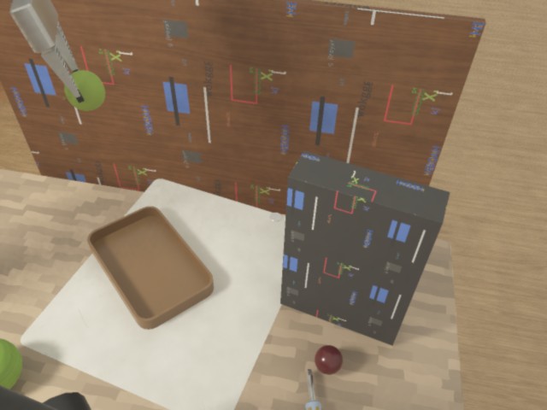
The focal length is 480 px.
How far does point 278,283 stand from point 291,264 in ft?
0.42

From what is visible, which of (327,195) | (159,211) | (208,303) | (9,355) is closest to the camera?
(327,195)

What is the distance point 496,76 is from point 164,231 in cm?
228.3

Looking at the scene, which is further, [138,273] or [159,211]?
[159,211]

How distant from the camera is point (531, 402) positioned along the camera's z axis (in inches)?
52.88

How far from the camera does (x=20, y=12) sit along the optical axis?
62.9cm

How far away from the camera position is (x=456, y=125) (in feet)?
7.37

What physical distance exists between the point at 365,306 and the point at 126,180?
999 millimetres

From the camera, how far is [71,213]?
944 mm

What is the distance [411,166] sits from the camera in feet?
4.07

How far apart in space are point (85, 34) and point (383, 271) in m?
0.93

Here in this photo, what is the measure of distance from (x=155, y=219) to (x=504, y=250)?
4.349 feet

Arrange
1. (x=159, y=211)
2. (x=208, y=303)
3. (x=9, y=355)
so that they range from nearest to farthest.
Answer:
(x=9, y=355) → (x=208, y=303) → (x=159, y=211)

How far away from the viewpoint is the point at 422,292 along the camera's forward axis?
2.739 feet

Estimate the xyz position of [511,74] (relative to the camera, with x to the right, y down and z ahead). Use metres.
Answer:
(1.276, -0.699, 2.584)

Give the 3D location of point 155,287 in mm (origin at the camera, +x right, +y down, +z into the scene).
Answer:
(-203, 141, 825)

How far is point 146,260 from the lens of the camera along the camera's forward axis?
86.4cm

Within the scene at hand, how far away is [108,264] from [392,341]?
1.645 feet

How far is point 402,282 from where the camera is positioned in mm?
651

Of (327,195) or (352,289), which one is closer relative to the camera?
(327,195)

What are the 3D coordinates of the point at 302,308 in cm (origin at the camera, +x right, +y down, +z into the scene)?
(4.9, 17.1, 79.3)

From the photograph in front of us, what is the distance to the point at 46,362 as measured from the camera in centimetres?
73.0

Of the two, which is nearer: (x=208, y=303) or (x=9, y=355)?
(x=9, y=355)
